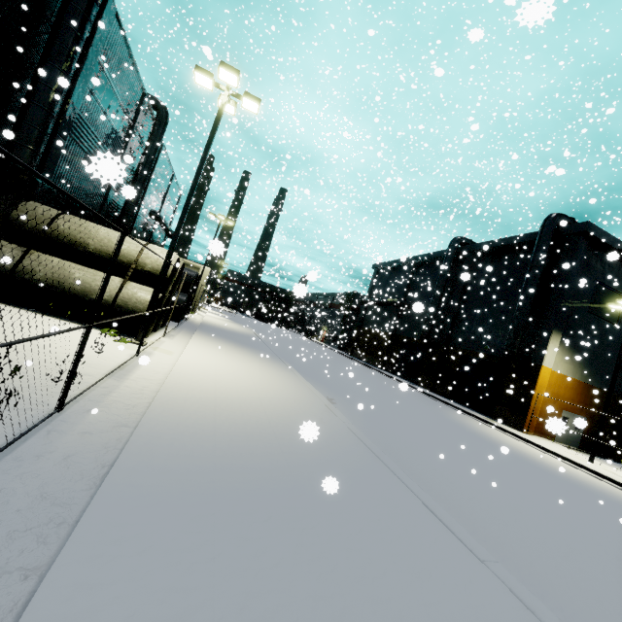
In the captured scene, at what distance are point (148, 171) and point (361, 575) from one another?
29.6 metres

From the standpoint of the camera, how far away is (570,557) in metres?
6.01

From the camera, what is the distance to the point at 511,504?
25.6 feet

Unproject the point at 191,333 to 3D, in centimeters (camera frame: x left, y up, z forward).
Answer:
(692, -133, 1808)

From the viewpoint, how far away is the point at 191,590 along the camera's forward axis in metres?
2.55

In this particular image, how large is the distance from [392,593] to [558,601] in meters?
3.27

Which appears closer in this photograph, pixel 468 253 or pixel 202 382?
pixel 202 382

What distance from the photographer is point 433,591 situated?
11.4 feet

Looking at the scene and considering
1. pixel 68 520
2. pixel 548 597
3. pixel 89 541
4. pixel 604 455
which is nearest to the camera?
pixel 89 541

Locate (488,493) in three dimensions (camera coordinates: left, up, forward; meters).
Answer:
(-4.60, -4.73, 8.07)

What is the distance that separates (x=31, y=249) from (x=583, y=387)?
113 ft

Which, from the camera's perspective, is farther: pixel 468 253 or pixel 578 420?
pixel 468 253

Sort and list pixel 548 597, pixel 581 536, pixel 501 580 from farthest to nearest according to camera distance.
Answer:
pixel 581 536, pixel 548 597, pixel 501 580

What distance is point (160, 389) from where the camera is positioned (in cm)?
689

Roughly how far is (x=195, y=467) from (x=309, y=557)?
191 cm

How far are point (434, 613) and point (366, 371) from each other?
30.3 metres

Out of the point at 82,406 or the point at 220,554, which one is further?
the point at 82,406

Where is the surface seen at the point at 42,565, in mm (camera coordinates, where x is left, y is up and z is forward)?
(2162, -2045, 2502)

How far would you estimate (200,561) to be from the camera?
285 cm

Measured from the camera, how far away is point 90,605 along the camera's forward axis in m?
2.19

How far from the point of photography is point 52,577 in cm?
229

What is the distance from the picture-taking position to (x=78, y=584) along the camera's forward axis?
91.2 inches

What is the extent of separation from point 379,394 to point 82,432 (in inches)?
675
